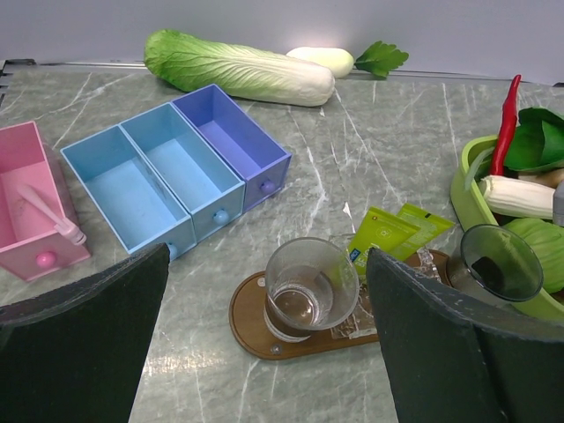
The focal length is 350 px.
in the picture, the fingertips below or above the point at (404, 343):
above
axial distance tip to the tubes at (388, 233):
10.2 centimeters
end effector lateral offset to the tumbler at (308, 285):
3.4 centimeters right
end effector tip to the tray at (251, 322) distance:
25.4 centimeters
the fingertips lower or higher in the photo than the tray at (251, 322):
higher
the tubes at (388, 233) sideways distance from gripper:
10.0 centimeters right
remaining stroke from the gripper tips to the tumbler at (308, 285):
9.4 centimeters
